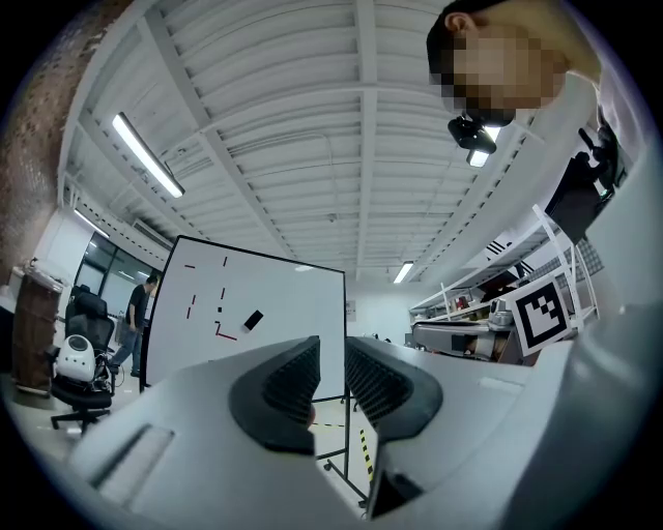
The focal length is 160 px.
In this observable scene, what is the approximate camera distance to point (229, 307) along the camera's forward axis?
2.475 feet

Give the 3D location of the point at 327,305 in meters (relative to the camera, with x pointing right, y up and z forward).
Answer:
(-0.022, -0.300, 1.039)

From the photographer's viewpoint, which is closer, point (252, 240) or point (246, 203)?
point (246, 203)

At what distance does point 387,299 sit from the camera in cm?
423.3

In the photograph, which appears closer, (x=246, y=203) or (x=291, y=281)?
(x=291, y=281)

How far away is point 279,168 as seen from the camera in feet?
5.238

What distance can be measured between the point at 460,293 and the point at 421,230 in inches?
58.07

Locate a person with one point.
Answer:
(136, 310)

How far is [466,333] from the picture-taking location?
13.0 centimetres

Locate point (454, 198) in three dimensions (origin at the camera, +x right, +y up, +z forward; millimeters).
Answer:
(1797, 934, 1836)

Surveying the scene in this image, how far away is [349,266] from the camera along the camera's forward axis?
13.121ft

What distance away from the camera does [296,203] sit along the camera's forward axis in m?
2.124

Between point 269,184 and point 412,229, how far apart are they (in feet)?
7.902

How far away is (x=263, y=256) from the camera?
968mm

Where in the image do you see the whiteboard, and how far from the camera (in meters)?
(259,310), 0.827 meters

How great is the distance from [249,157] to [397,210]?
2095 millimetres

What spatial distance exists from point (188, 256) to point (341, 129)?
1.623 m

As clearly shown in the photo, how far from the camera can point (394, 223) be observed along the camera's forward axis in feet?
8.046

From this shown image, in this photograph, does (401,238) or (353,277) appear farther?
(353,277)
